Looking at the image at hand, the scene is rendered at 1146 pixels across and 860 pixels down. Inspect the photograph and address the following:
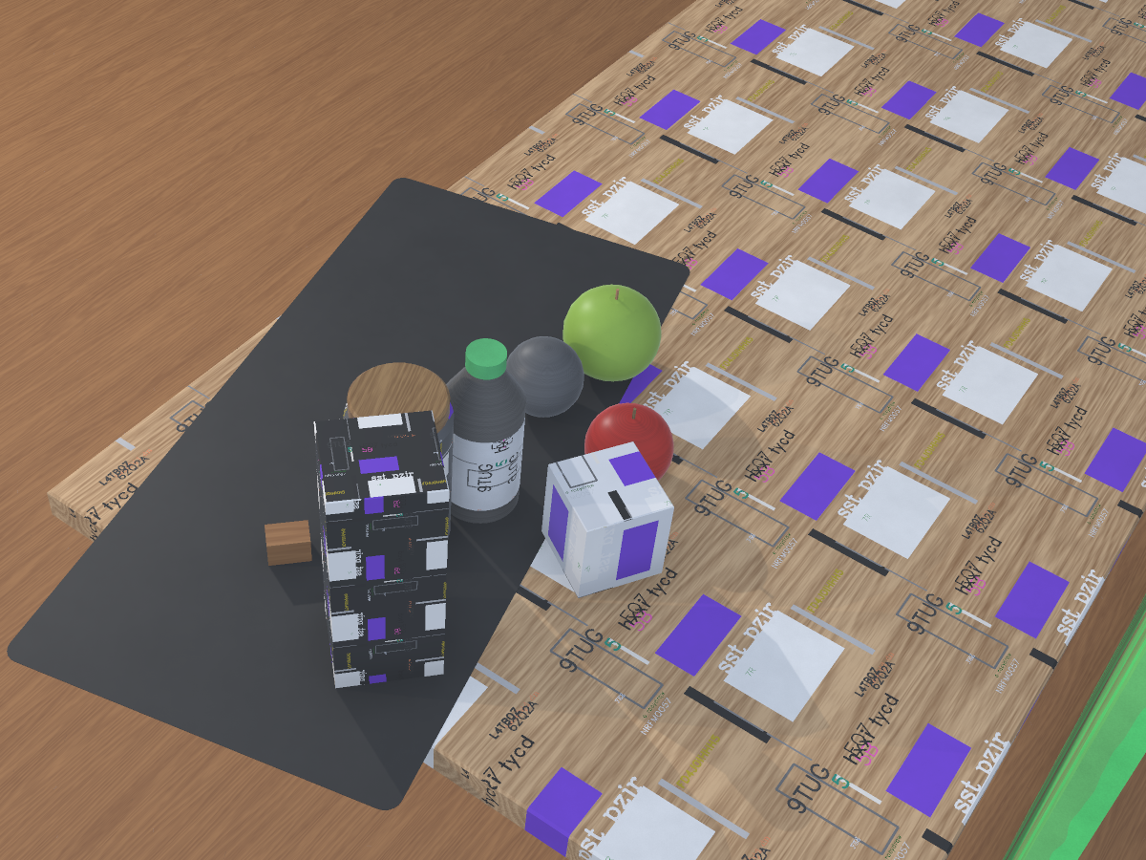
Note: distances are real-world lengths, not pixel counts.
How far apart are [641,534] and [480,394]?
0.16 m

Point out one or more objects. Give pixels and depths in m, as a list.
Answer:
- box (606,519): 1.104 m
- bottle (486,435): 1.124 m

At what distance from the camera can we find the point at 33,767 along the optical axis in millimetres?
1688

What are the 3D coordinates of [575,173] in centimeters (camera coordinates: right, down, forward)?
(0.2, -25.5, 152.2)

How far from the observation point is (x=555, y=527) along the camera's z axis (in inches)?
45.65

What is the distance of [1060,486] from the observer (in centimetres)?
127.3

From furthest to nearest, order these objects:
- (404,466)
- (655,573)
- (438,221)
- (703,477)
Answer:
(438,221) > (703,477) > (655,573) > (404,466)

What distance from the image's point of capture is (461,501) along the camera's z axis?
3.871ft

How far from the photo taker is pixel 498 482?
3.822ft

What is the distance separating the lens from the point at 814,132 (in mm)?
1605

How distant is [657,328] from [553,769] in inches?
15.99

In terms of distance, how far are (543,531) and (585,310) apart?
0.658ft

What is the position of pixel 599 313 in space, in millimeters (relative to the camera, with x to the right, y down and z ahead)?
(22, -96, 1267)

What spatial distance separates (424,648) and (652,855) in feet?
0.69

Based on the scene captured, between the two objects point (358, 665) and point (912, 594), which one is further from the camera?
point (912, 594)

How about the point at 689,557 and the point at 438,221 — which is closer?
the point at 689,557

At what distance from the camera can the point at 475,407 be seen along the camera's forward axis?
1115 millimetres

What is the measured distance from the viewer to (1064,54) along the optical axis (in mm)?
1753
